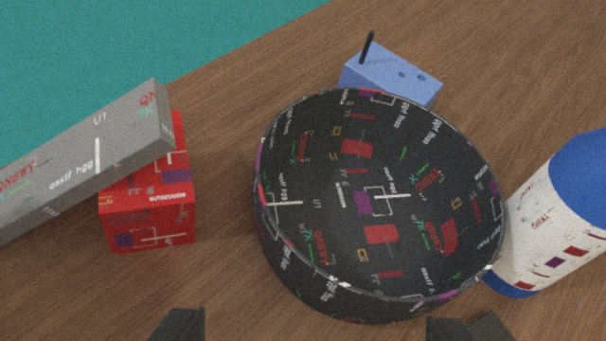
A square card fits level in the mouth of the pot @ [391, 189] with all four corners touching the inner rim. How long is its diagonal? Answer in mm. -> 153 mm.
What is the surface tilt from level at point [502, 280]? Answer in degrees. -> 89°.
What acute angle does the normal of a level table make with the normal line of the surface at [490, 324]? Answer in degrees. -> 0°.
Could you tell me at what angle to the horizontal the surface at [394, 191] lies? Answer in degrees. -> 0°.
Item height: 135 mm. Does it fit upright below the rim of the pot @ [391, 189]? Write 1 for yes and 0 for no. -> 0
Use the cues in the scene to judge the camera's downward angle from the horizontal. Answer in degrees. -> 51°.
